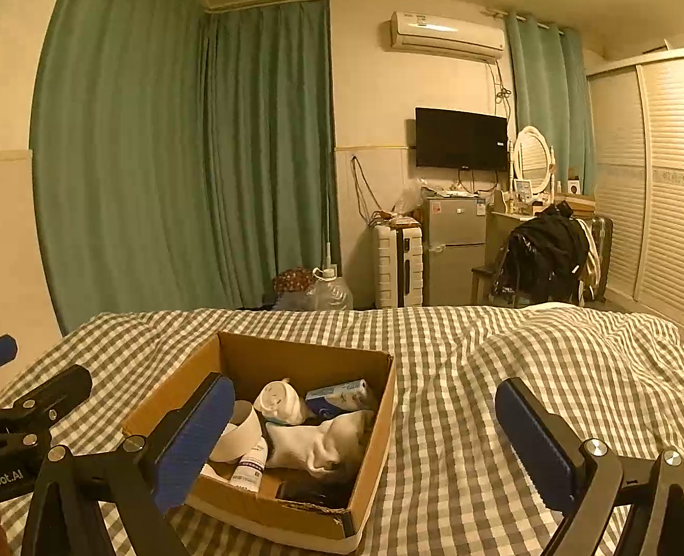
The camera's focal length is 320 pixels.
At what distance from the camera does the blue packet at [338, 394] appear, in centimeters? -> Looks like 30.3 centimeters.
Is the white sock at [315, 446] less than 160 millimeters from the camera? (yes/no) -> No.
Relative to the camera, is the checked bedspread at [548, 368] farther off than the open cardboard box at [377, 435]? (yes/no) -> Yes.
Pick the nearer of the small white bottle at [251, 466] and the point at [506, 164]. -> Should be the small white bottle at [251, 466].
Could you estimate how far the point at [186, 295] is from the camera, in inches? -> Somewhere near 63.2 inches.
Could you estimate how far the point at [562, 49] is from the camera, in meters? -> Roughly 1.656 meters from the viewpoint.
